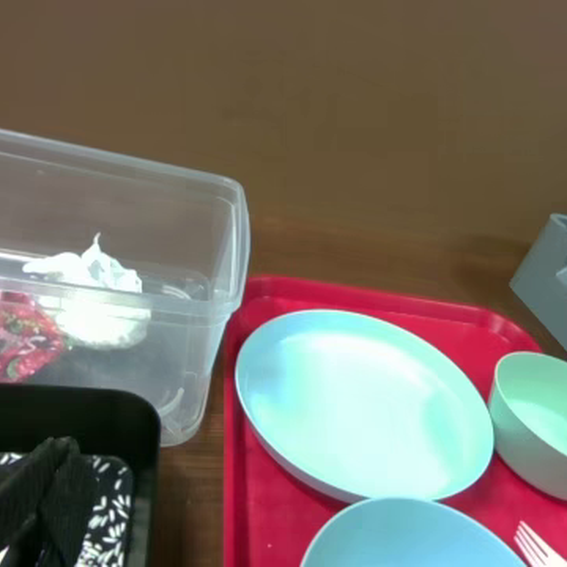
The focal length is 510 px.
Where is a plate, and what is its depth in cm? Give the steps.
Location: (363, 407)
Endpoints: (243, 406), (484, 406)
Span in the image = 484 - 243 = 241 px
Real span: about 17.5 cm
Depth = focal length * real span / span in the image = 510 * 17.5 / 241 = 37.0 cm
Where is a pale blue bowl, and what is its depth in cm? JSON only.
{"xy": [388, 533], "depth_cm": 25.2}
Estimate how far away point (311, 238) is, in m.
0.60
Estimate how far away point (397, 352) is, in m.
0.43
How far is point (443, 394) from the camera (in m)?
0.40
